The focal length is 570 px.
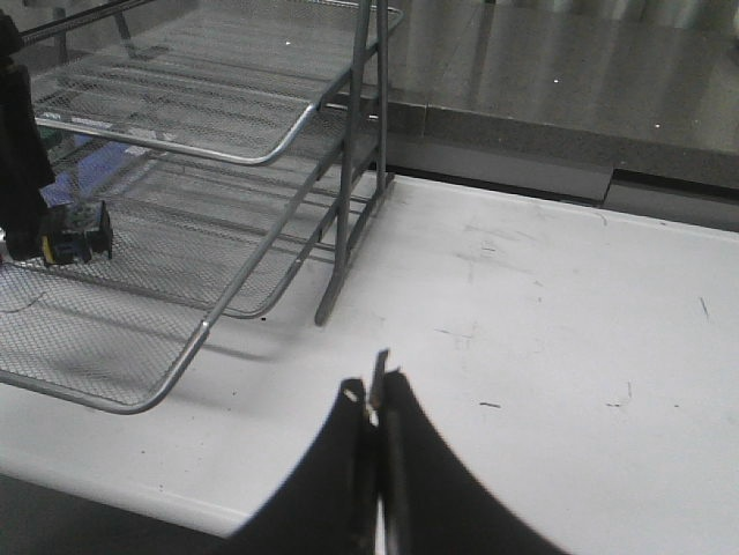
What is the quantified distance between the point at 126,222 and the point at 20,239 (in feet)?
0.716

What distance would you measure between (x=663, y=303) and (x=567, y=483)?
0.248 meters

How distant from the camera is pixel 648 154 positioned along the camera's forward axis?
0.629 meters

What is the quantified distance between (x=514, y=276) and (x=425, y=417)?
19.36 inches

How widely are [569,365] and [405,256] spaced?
0.192 m

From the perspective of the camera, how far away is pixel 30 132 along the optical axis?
0.337 metres

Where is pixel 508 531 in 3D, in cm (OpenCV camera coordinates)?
(1.6, 3.0, 6.4)

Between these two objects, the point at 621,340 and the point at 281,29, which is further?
the point at 281,29

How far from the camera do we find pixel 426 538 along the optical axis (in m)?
0.063

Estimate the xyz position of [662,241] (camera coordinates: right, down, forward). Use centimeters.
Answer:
(33.0, -2.6, 63.8)

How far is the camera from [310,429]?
40.3 cm

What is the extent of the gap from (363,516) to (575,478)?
36.2 centimetres

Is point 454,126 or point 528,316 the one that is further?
point 454,126

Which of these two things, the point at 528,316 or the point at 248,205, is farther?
the point at 248,205

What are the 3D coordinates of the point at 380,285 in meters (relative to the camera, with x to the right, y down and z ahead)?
(0.014, 0.020, 0.541)

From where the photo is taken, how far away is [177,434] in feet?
1.282

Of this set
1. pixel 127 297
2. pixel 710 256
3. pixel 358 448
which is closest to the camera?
pixel 358 448

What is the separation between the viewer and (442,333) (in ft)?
1.615

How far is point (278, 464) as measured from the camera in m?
0.378

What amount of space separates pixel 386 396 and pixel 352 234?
474mm

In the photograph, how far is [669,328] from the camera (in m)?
0.518

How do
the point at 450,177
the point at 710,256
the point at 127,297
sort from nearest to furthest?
the point at 127,297 → the point at 710,256 → the point at 450,177

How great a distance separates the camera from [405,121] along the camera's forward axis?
0.674 meters
